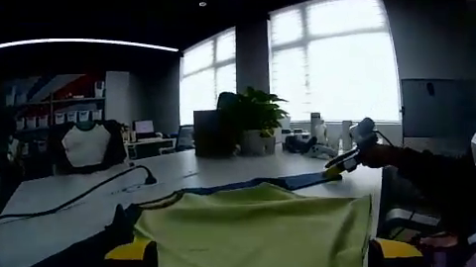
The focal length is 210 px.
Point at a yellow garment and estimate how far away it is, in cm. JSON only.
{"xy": [261, 266], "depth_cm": 21.2}
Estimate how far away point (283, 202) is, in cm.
37.2
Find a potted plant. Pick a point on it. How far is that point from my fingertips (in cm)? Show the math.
Where the fingertips would meet: at (261, 230), depth ≈ 12.4 cm
Potted plant: at (252, 113), depth ≈ 108.0 cm
Ahead = object depth - fingertip depth = 108.0 - 12.4 = 95.6 cm
Right of the fingertips ≈ -6.8 cm
Down from the fingertips ≈ -25.0 cm
Distance = √(ahead² + right² + down²) = √(95.6² + (-6.8)² + (-25.0)²) = 99.0 cm
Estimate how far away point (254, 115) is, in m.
1.082
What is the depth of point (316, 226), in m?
0.292
